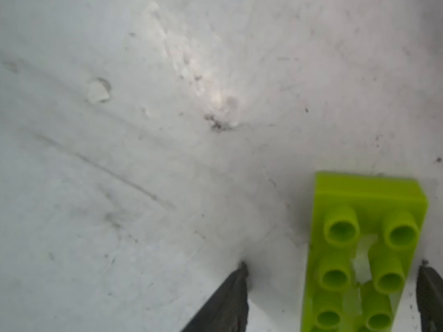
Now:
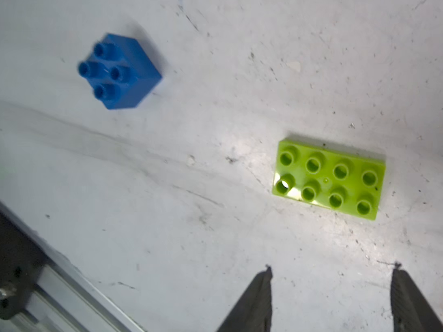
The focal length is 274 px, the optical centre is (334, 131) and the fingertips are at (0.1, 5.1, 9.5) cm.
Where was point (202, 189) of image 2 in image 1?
[122, 162]
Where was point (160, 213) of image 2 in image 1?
out of view
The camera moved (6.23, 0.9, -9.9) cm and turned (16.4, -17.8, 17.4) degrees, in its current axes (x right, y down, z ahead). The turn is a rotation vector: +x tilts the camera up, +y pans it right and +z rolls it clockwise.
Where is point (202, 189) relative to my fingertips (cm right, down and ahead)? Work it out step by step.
Same point in image 1: (122, 162)
Lens distortion: small
With the camera's turn undone = (122, 162) rotated by (-16.4, 17.8, -17.4) degrees = (248, 281)
Shift in y = 281 - 189 = 92 px
Pixels from centre = 281 - 131 = 150 px
Depth = (focal length * move down - pixels from centre * move ahead) / shift = (274 * 0.9 - 150 * (-9.9)) / 92 = (246.6 - (-1485)) / 92 = 1731.6 / 92 = 18.8 cm
Right of the camera ~ -9.1 cm
Down from the camera ~ 3.7 cm
From the fingertips = (right, down, depth) - fingertips = (-9.1, 3.7, 18.8) - (0.1, 5.1, 9.5) = (-9.2, -1.4, 9.3) cm
Between the fingers? no
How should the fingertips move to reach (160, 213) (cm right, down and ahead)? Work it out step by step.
Same point in image 1: out of view, so can't triangulate
Depth ~ 19.0 cm
Right of the camera ~ -12.0 cm
Down from the camera ~ 5.3 cm
From the fingertips = (right, down, depth) - fingertips = (-12.0, 5.3, 19.0) - (0.1, 5.1, 9.5) = (-12.1, 0.2, 9.5) cm
Between the fingers? no
